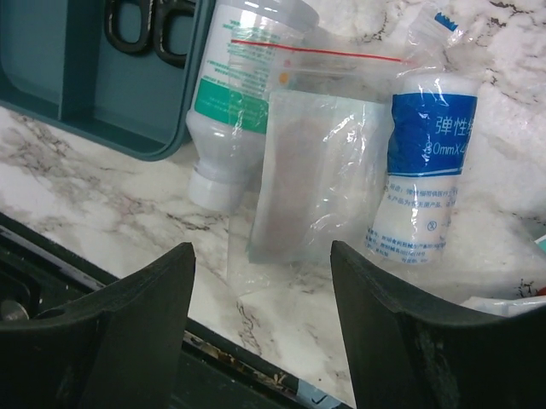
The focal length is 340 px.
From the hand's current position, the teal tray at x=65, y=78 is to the left.
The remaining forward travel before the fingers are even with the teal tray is four inches.
